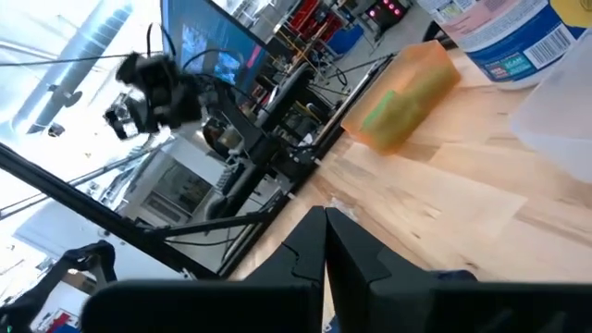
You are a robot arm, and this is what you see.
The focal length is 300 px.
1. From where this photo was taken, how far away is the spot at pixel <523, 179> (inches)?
roughly 10.4 inches
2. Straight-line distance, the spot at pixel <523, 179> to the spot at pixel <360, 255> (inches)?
roughly 10.6 inches
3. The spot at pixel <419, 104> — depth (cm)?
roughly 46.0 centimetres
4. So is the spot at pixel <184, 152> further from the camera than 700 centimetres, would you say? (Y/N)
N
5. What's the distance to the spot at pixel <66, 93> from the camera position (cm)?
roughly 371.5 centimetres
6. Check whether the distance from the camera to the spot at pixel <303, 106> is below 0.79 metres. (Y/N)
N
